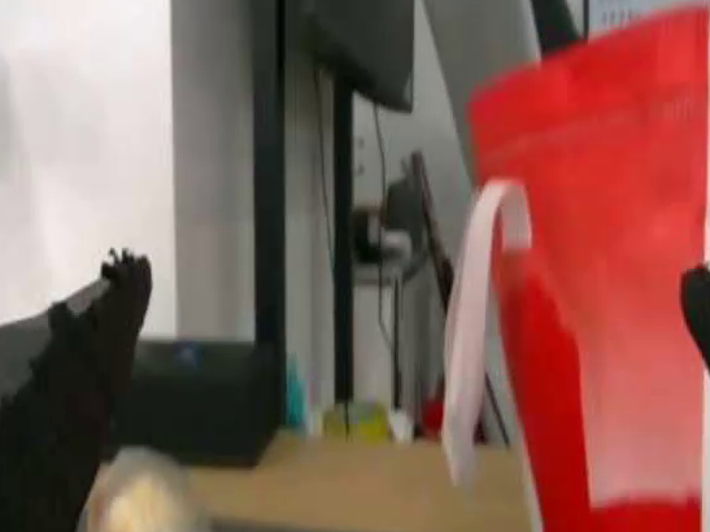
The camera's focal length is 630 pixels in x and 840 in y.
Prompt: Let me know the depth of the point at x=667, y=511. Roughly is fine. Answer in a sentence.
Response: Seen from the camera, the point at x=667, y=511 lies at a depth of 22 cm.

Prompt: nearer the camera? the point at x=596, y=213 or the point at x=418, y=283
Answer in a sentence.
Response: Looking at the point at x=596, y=213 and the point at x=418, y=283, what sits nearer the lens is the point at x=596, y=213.

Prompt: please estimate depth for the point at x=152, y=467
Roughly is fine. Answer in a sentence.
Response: The point at x=152, y=467 lies at roughly 57 cm from the camera.

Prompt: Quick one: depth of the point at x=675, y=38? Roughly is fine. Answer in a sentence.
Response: Seen from the camera, the point at x=675, y=38 lies at a depth of 22 cm.

